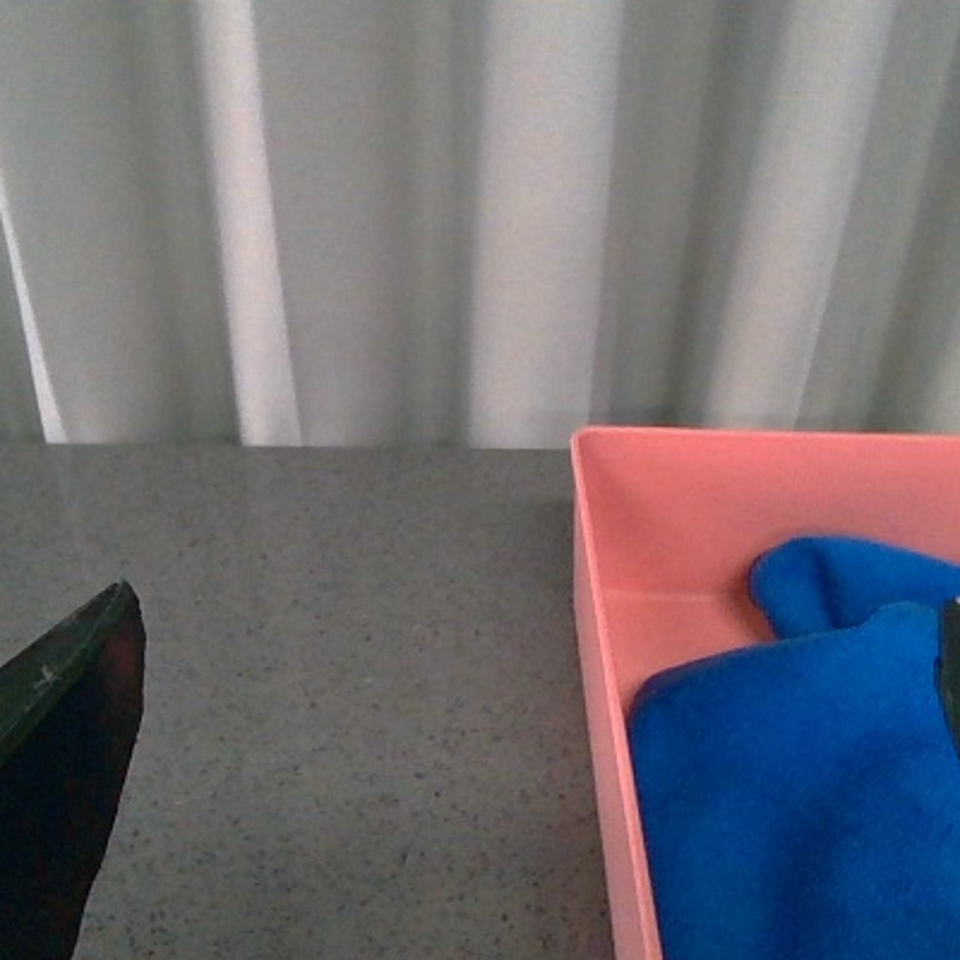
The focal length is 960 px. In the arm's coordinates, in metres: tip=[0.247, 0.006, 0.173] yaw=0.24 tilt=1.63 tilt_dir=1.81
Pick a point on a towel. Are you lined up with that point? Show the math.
Towel: at (814, 822)
Going straight down, the gripper lands: below the image
Error right in the image ≈ 0.128 m
Error up in the image ≈ 0.167 m
Image right, in the arm's axes = (cos(yaw), sin(yaw)) = (cos(0.24), sin(0.24)) = (0.971, 0.238)
Image up, in the arm's axes = (-sin(yaw), cos(yaw)) = (-0.238, 0.971)
Move = error right · image right + error up · image up = 0.128 · (0.971, 0.238) + 0.167 · (-0.238, 0.971) = (0.085, 0.193) m
New position = tip + move = (0.247, 0.006) + (0.085, 0.193) = (0.332, 0.199) m
Distance to move = √(0.085² + 0.193²) = 0.211 m
Lined up (within 0.02 m)? 0.211 ≥ 0.02, so no
